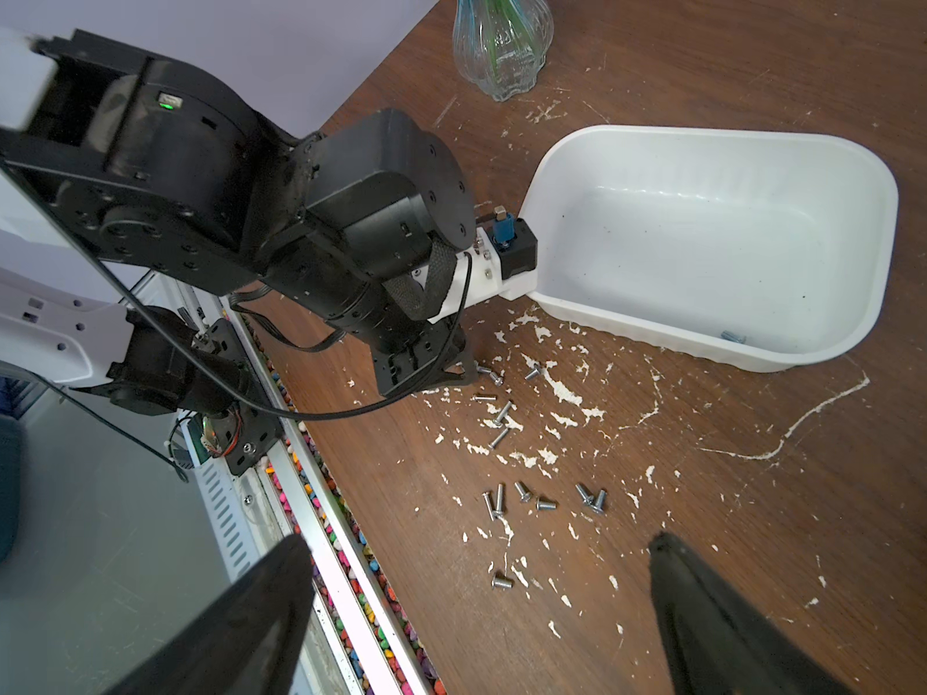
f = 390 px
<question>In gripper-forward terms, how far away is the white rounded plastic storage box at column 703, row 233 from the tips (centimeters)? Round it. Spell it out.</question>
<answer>Twenty-eight centimetres.</answer>
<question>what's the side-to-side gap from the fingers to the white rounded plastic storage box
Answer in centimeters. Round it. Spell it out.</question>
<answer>Twenty centimetres to the right.</answer>
